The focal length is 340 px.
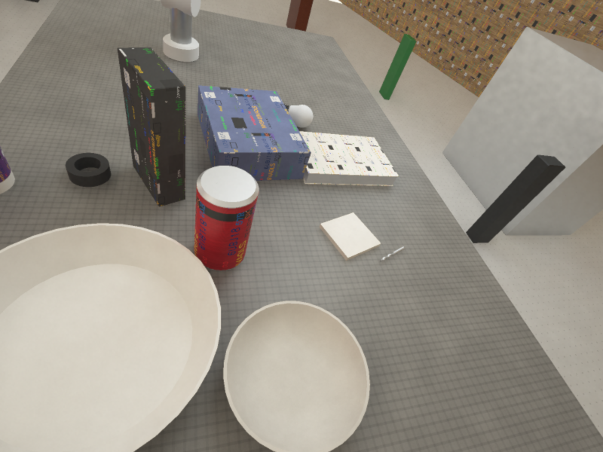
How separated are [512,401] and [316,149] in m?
0.475

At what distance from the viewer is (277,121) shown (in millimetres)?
590

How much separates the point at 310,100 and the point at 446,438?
0.703 metres

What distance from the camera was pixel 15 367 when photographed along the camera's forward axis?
30.3 centimetres

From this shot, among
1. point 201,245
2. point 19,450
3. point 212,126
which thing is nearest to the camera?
point 19,450

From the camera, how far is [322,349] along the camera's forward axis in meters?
0.384

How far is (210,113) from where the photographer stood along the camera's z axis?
55.5 cm

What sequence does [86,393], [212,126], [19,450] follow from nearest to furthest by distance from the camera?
[19,450]
[86,393]
[212,126]

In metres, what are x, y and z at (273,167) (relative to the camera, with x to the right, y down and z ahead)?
(-0.046, -0.096, 0.551)

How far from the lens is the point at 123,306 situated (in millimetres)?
363

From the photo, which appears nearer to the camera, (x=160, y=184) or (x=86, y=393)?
(x=86, y=393)

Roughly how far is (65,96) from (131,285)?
0.415m

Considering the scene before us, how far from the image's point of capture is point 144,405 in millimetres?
308

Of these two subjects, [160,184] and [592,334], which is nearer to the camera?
[160,184]

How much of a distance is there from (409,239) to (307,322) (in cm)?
25.8

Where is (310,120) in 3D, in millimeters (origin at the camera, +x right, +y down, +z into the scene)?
(19, -216, 691)

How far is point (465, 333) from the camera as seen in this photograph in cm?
46.0

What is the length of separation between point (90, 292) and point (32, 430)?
130 millimetres

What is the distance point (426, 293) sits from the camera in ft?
1.607

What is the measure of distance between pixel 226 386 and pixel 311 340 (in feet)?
0.376

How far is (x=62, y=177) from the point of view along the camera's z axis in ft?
1.523

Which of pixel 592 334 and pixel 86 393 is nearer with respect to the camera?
pixel 86 393

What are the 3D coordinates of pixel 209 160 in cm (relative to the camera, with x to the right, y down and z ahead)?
(-15.4, -11.0, 56.5)
